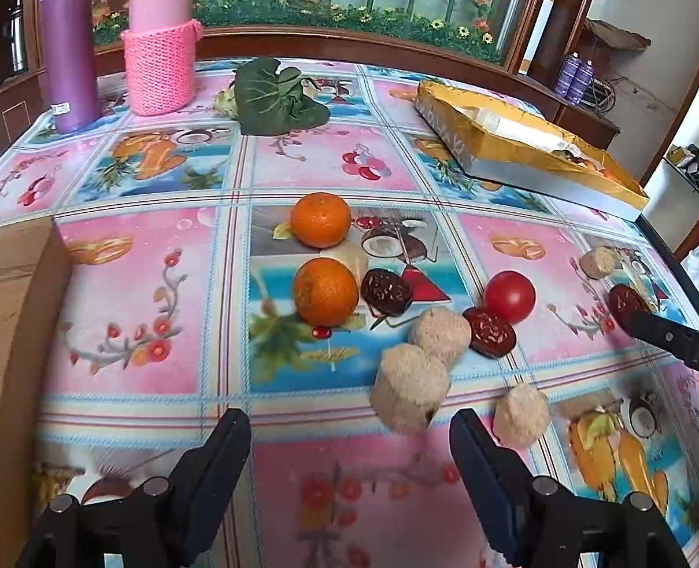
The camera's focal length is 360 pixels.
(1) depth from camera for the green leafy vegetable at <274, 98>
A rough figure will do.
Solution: 12 inches.
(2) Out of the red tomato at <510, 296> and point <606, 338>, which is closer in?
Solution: The red tomato at <510, 296>.
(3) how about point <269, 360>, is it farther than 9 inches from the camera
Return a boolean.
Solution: False
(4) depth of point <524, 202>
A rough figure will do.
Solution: 12 inches.
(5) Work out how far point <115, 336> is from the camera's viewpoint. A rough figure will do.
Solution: 6 inches.
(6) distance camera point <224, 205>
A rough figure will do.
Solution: 9 inches.
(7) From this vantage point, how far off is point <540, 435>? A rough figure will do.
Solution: 5 inches.
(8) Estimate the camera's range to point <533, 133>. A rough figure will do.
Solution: 17 inches.
